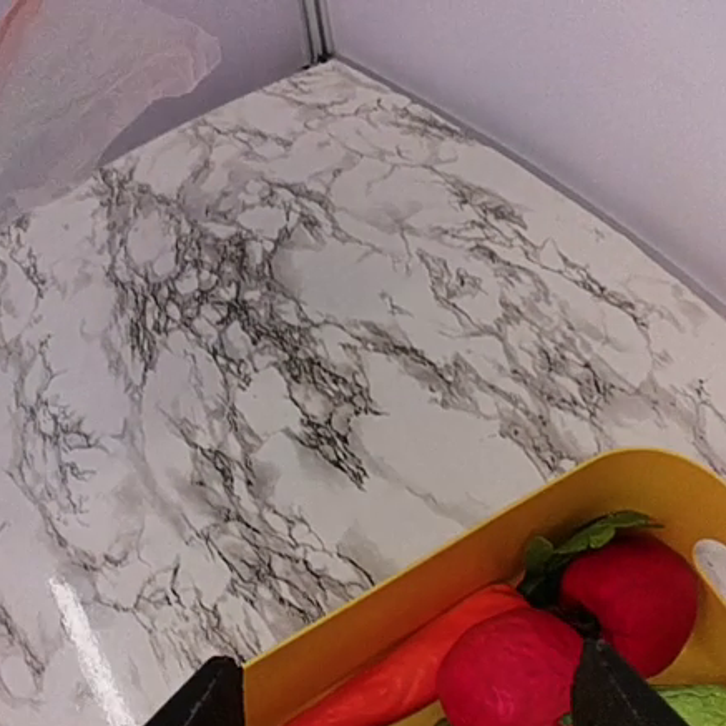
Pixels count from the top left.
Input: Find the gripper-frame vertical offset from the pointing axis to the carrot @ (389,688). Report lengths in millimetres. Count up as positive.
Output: -165
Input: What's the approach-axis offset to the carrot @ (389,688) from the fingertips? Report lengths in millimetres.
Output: 113
